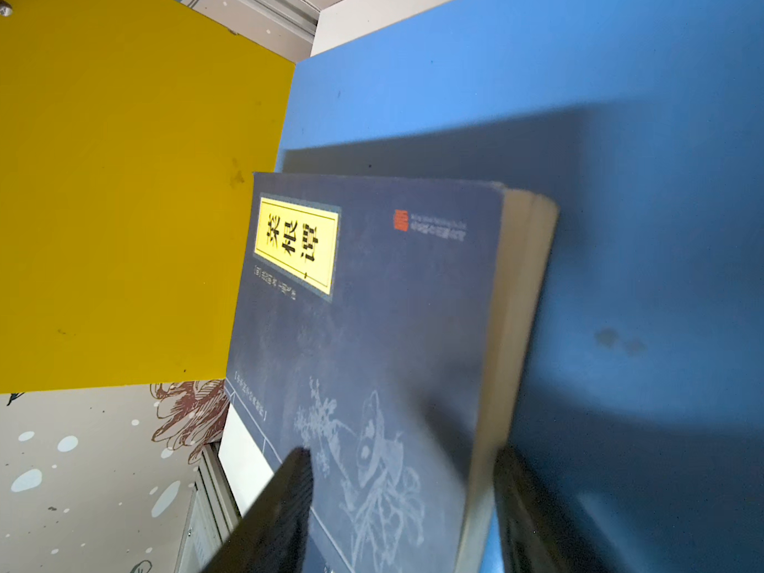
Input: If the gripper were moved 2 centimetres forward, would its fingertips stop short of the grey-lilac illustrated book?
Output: Yes.
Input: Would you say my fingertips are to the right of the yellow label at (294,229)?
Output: Yes.
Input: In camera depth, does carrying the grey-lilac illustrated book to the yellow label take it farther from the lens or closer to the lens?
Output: farther
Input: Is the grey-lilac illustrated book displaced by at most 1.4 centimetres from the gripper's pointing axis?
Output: No.
